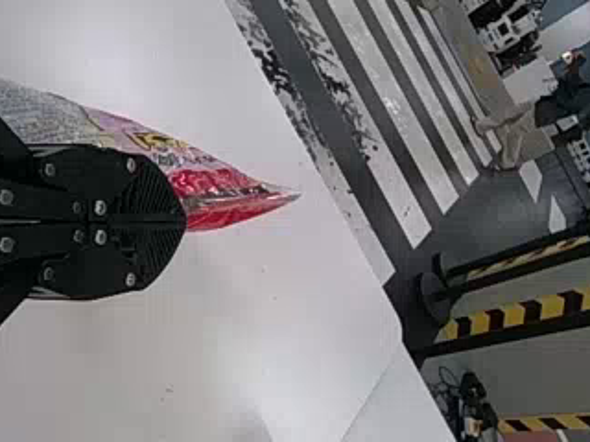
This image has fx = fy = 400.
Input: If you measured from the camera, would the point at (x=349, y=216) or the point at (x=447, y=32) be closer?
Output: the point at (x=349, y=216)
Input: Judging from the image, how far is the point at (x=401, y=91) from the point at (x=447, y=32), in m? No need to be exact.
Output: about 3.4 metres
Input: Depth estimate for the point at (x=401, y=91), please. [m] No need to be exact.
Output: about 3.4 metres
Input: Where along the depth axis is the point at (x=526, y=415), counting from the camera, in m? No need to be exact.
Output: about 2.2 metres
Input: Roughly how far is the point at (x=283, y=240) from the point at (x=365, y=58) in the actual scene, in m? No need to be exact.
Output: about 3.0 metres
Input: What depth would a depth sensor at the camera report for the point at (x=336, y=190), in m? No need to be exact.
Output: about 2.1 metres
